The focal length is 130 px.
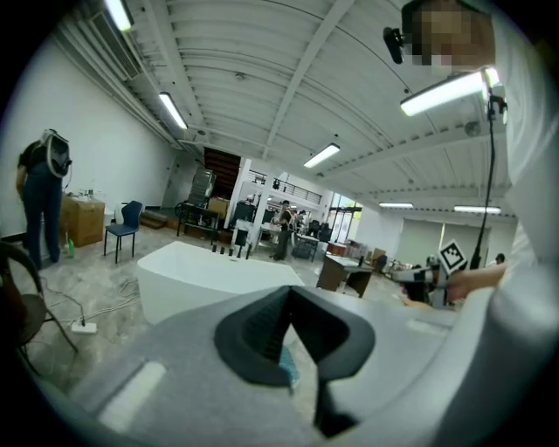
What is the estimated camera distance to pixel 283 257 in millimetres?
3489

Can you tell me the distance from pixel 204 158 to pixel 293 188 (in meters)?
3.776

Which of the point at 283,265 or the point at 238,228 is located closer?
the point at 283,265

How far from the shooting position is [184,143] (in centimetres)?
311.0

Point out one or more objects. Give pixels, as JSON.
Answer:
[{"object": "bath mat", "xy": [287, 369]}, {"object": "bathtub", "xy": [202, 271]}]

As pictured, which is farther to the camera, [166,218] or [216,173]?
[216,173]

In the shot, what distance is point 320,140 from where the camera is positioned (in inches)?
92.29

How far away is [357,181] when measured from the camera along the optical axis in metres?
3.564

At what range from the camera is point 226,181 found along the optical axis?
4545mm

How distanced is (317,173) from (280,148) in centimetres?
151.5

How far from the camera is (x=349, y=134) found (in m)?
1.887

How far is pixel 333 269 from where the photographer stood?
1940 millimetres

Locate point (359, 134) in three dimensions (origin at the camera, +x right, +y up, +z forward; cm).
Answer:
(126.2, 147.0, 177.5)

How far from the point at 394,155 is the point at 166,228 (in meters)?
5.420

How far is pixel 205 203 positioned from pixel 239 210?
3.382 ft

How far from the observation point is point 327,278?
1.999 m

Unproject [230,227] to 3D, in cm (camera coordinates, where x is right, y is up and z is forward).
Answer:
(-164.5, -16.6, 389.6)
